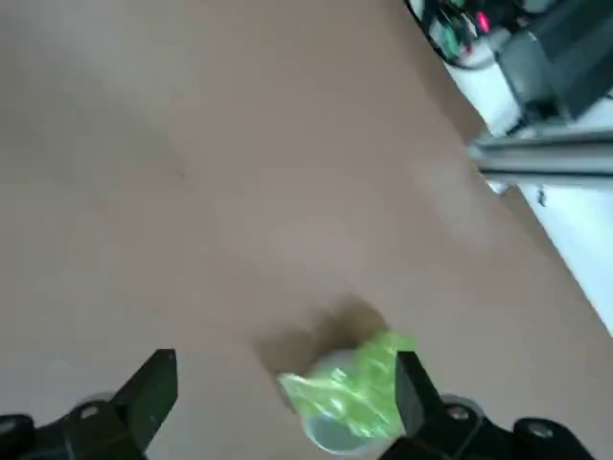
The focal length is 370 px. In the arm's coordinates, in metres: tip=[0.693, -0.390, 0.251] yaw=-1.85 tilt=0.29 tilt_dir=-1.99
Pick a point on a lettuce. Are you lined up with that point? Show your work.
Lettuce: pixel (360, 387)
Going straight down, the gripper lands at: (236, 247)
Error right in the picture ≈ 0.121 m
Error up in the picture ≈ -0.151 m
Picture right, in the arm's axes = (cos(yaw), sin(yaw)) = (cos(-1.85), sin(-1.85)) = (-0.276, -0.961)
Picture up, in the arm's axes = (-sin(yaw), cos(yaw)) = (0.961, -0.276)
Move = error right * picture right + error up * picture up = 0.121 * (-0.276, -0.961) + (-0.151) * (0.961, -0.276) = (-0.179, -0.075) m
New position = tip + move = (0.693, -0.390) + (-0.179, -0.075) = (0.514, -0.465) m
Length of the move = sqrt((-0.179)^2 + (-0.075)^2) = 0.194 m
Lined up (within 0.02 m)? 0.194 >= 0.02, so no
